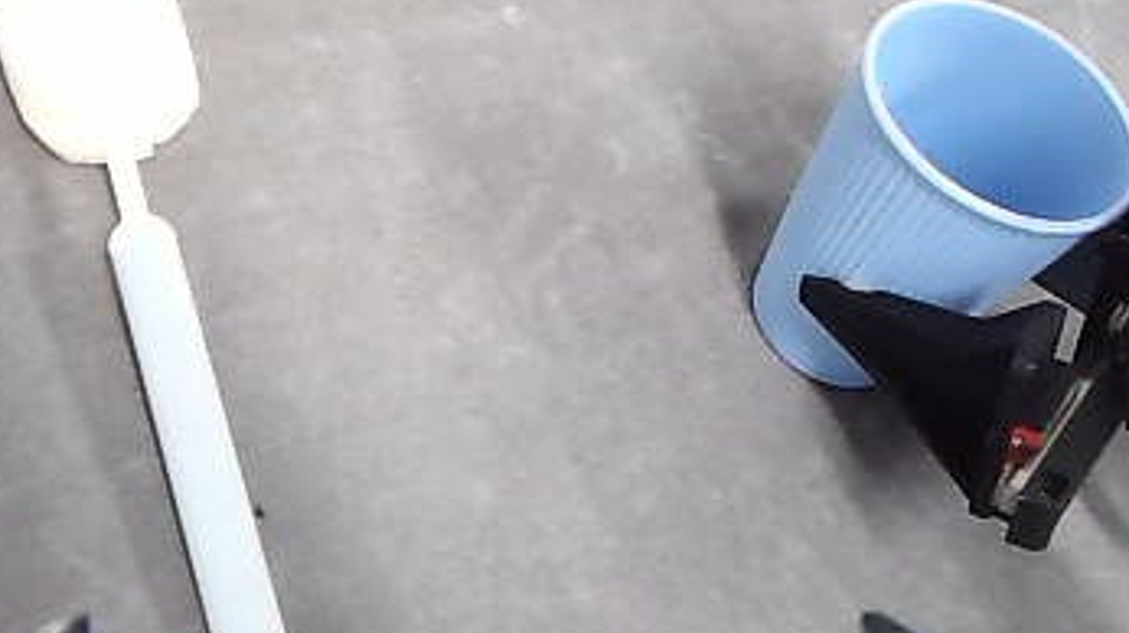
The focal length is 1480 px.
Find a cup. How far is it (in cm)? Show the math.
Position in the image: (980, 148)
Opposite edges: (818, 148), (1053, 261)
Apparent size = sqrt((1053 - 818)^2 + (261 - 148)^2) = 261 px
Actual size ≈ 7.4 cm
Distance from the camera = focal length * actual size / apparent size = 1480 * 7.4 / 261 = 42.0 cm
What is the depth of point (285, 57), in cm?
50.3
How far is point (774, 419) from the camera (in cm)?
47.9
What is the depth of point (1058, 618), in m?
0.468
